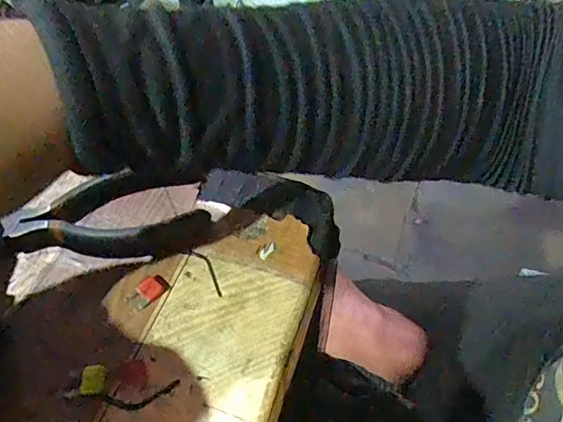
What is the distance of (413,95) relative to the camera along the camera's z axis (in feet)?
0.667

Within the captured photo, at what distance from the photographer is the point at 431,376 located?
45.6cm

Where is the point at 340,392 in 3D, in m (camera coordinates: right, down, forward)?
(0.053, 0.163, 0.435)

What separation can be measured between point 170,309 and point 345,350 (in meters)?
0.292

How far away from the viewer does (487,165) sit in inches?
9.34

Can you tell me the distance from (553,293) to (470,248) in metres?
0.113

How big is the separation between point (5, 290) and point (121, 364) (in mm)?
73

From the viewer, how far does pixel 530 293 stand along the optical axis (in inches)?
18.58

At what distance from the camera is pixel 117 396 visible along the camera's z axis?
197 millimetres

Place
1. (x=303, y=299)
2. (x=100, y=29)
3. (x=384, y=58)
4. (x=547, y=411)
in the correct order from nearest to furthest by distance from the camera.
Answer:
1. (x=384, y=58)
2. (x=303, y=299)
3. (x=547, y=411)
4. (x=100, y=29)

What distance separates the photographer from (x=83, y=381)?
0.199 m

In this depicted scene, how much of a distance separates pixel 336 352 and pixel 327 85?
34.3 centimetres

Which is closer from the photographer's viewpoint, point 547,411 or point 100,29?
point 547,411

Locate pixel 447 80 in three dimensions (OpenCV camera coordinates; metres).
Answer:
(0.071, -0.056, 0.208)

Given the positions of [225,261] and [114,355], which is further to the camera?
[225,261]

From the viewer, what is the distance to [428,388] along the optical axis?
44.9 centimetres

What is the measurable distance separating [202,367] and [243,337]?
0.072 feet

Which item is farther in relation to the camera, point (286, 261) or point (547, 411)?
point (547, 411)

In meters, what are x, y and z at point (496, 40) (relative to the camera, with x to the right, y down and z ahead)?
(0.094, -0.074, 0.211)

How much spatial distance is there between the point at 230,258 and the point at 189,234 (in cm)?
2.5

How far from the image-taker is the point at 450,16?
20.4cm

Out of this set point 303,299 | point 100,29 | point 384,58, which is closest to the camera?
point 384,58

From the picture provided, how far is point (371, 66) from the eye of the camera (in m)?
0.194
